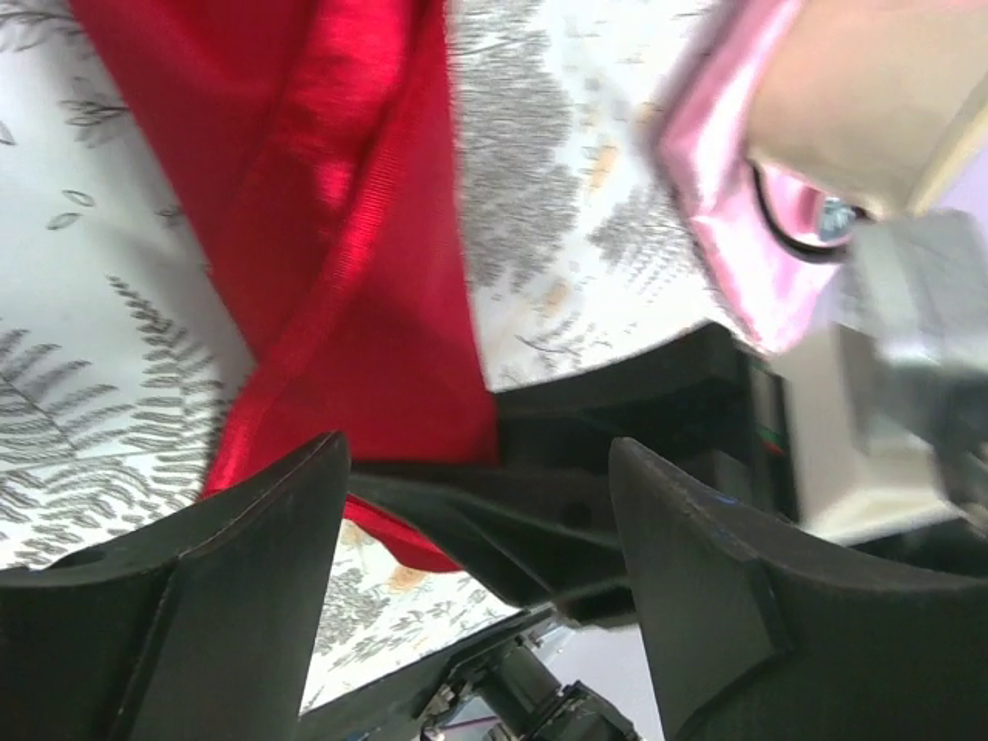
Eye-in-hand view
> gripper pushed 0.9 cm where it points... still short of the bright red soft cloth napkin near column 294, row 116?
yes
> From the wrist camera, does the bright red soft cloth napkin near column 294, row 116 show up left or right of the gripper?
left
